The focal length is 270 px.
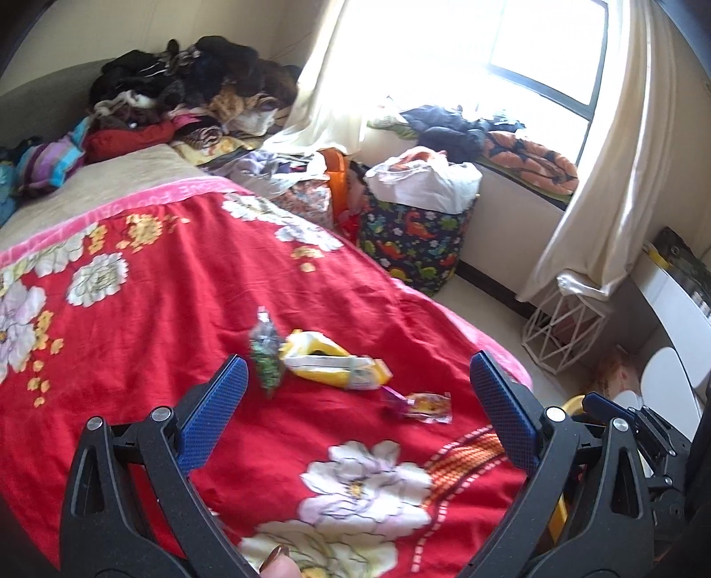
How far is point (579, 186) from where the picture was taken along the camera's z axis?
85.2 cm

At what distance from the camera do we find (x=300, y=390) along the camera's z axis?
227 mm

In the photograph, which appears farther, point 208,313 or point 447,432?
point 208,313

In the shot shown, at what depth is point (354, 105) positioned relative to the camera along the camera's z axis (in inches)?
55.52

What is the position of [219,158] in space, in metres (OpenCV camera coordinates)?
(-0.745, -0.687, 1.264)

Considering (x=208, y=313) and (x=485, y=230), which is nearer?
(x=208, y=313)

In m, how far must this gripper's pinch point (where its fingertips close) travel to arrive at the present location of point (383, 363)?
0.161

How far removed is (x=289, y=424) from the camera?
20.2 centimetres

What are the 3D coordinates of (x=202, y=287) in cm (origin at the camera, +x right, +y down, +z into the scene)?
(-17.9, 0.5, 28.8)

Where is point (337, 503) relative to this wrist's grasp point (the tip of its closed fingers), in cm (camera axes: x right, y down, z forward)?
(-1.2, 12.3, 1.9)

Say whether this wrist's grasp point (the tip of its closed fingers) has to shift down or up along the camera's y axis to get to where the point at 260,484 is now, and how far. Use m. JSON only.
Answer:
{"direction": "down", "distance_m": 0.105}

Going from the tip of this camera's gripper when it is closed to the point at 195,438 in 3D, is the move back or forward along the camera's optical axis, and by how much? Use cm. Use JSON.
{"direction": "back", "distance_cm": 6.8}

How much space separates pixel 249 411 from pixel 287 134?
5.177 feet

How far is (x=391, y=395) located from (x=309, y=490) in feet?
0.362

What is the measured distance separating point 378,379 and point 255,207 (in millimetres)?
433

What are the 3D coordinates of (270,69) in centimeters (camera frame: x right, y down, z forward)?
(-54.2, -137.4, 130.3)

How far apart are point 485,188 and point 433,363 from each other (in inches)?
50.58

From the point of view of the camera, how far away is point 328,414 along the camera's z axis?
21.7 cm

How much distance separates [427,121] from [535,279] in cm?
104.0

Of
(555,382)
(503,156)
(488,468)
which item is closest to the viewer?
(488,468)

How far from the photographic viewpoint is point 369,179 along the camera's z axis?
1.131 metres

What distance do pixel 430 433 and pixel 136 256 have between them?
0.443 m

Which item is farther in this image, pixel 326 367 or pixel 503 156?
pixel 503 156

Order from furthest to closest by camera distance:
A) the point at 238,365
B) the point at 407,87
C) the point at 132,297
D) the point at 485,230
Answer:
the point at 407,87 → the point at 485,230 → the point at 132,297 → the point at 238,365

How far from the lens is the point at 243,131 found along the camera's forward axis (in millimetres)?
1312

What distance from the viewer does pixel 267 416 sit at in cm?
20.0

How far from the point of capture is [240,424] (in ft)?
0.592
